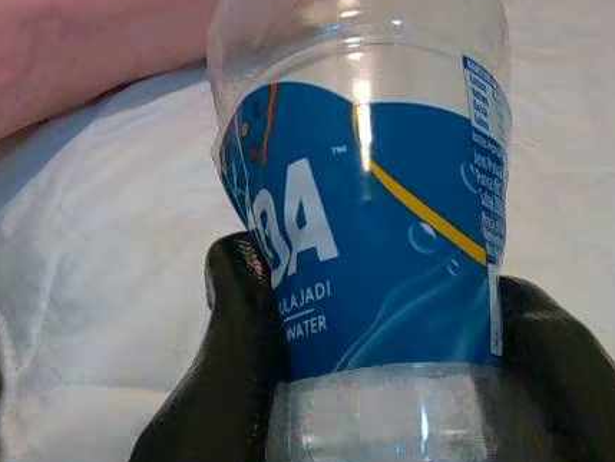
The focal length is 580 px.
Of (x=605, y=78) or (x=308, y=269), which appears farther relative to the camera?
(x=605, y=78)

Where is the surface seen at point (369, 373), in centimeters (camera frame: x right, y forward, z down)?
(0.8, 7.1, 1.8)

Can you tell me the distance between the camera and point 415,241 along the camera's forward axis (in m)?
0.076

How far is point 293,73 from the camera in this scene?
0.298 feet

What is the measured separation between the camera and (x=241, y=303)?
7.9 centimetres

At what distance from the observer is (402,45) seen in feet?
0.296

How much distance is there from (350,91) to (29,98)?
1.281 ft

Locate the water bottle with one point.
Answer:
(372, 223)

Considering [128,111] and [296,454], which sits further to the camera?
[128,111]

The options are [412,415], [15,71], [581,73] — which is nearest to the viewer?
[412,415]

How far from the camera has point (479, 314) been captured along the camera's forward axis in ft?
0.247

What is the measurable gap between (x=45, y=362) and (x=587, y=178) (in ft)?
1.071

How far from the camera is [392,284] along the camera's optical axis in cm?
7.4

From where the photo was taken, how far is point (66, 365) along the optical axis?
0.976 ft

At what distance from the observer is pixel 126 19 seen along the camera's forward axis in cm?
43.0

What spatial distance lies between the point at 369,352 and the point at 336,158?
2.7 cm

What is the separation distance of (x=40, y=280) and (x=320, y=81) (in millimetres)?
314

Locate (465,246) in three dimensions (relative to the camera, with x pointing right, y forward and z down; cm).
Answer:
(2.1, 7.7, 0.2)
